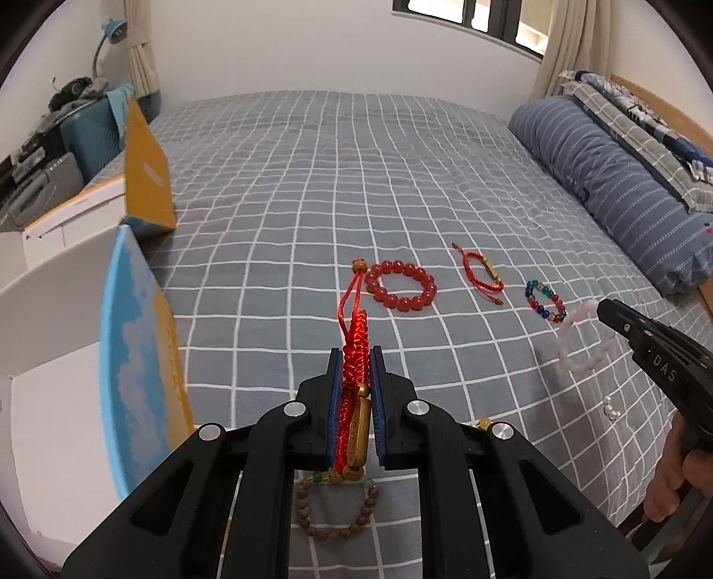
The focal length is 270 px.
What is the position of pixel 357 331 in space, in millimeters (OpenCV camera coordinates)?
(1, 18, 128)

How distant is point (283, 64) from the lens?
76.3cm

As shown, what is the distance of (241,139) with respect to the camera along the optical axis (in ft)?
2.032

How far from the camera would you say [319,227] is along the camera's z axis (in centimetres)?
36.0

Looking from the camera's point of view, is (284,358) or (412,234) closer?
(284,358)

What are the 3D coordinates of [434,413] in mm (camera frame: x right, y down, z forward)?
(24, 37, 75)

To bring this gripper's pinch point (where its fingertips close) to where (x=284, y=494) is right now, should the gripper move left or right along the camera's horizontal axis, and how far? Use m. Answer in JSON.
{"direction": "left", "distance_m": 0.017}

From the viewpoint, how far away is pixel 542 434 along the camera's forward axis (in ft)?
0.617

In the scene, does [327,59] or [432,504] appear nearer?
[432,504]

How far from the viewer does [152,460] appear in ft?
0.298

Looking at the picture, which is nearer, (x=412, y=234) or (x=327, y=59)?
(x=412, y=234)

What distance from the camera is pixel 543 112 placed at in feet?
2.094

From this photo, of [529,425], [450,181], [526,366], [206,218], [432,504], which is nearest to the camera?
[432,504]

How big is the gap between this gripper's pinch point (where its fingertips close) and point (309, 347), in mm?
114

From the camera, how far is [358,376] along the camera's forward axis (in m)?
0.116

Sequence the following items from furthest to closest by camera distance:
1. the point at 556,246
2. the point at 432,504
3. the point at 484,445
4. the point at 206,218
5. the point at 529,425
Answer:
the point at 556,246 → the point at 206,218 → the point at 529,425 → the point at 484,445 → the point at 432,504

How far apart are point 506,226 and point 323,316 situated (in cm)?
36.7

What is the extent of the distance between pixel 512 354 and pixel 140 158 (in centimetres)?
42.5

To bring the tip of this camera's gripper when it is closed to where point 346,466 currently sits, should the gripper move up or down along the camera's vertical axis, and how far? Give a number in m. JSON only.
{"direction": "down", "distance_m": 0.037}

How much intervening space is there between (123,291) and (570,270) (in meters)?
0.561

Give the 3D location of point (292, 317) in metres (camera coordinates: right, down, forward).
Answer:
(-0.058, 0.024, 0.256)

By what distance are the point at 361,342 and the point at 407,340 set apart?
13.4 cm

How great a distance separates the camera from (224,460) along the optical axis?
0.061m

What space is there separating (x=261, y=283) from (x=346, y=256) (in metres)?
0.105

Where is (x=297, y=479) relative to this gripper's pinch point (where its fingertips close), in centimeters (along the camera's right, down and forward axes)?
(-4.1, 10.2, 3.3)

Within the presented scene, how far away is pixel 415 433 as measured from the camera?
7.2cm

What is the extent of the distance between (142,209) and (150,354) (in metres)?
0.143
